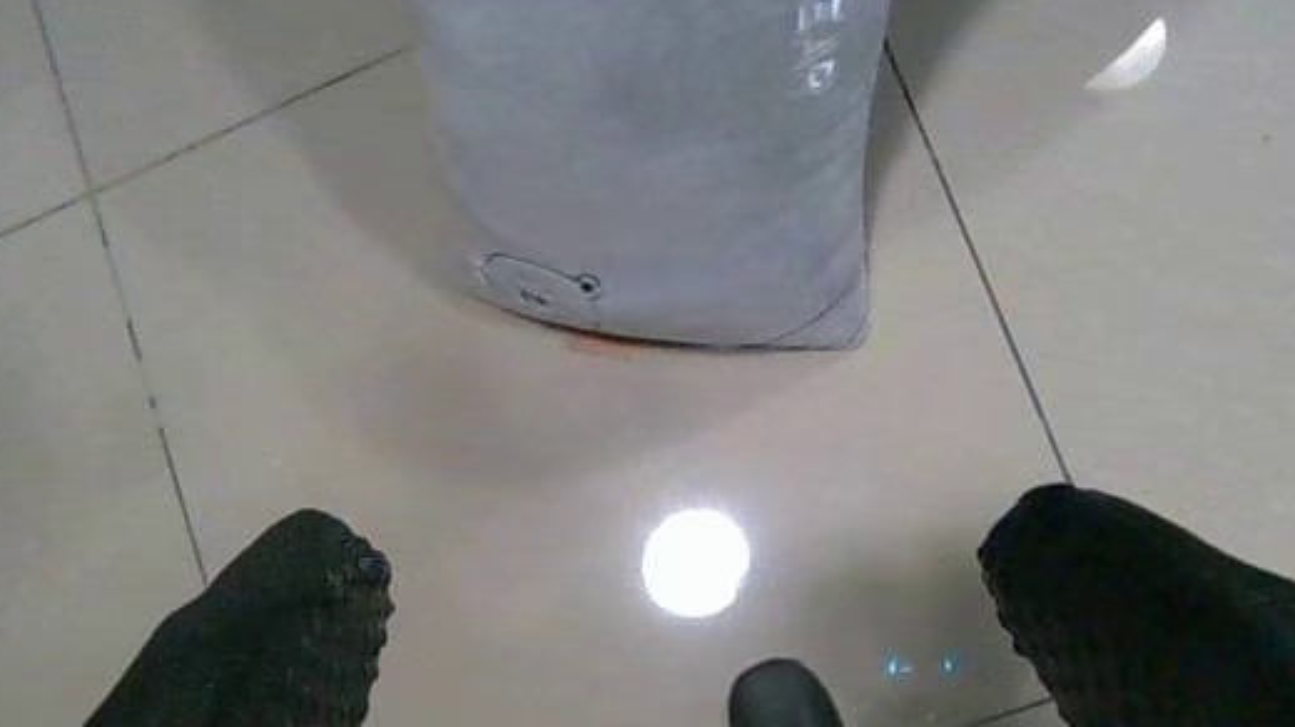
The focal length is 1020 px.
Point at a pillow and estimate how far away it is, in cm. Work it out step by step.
Pixel: (646, 115)
Endpoints: (437, 120), (870, 120)
Apparent size = 870 - 437 = 433 px
Actual size ≈ 22.7 cm
Distance = focal length * actual size / apparent size = 1020 * 22.7 / 433 = 53.5 cm
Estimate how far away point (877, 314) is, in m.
0.657
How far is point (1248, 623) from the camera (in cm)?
7.2
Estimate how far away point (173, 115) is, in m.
0.791
